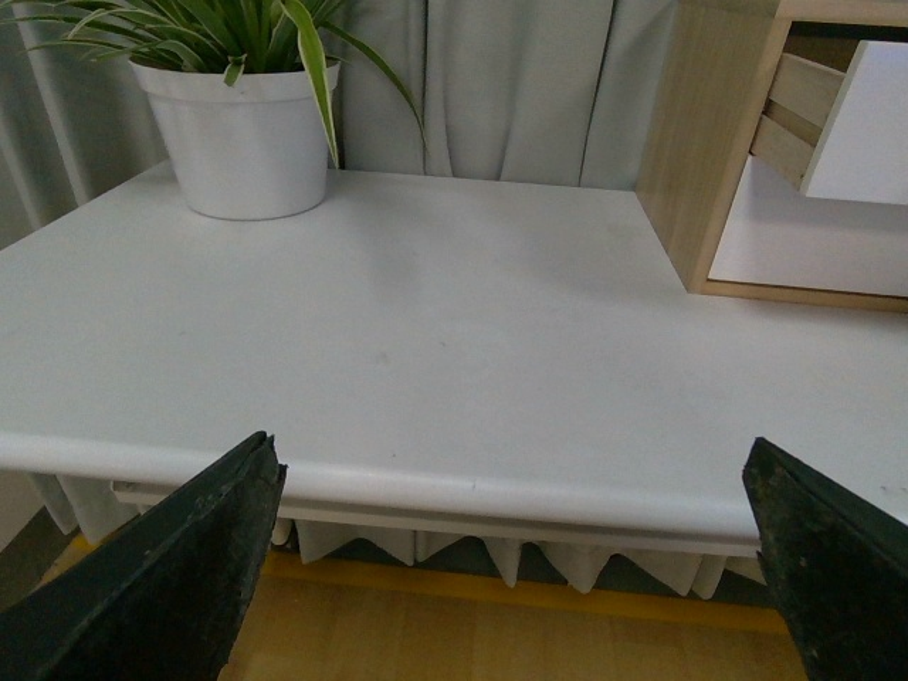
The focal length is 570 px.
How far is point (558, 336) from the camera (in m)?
0.411
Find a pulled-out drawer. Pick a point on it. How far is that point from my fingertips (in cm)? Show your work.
Where the fingertips would meet: pixel (511, 451), depth ~ 10.2 cm
Pulled-out drawer: pixel (866, 135), depth ~ 30.4 cm
Forward = object depth - fingertip depth = 30.4 - 10.2 = 20.2 cm
Right of the fingertips ~ 21.3 cm
Down from the fingertips ~ -13.4 cm
Straight-line distance = sqrt(forward**2 + right**2 + down**2) = sqrt(20.2**2 + 21.3**2 + (-13.4)**2) = 32.3 cm
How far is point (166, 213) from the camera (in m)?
0.559
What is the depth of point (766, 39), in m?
0.360
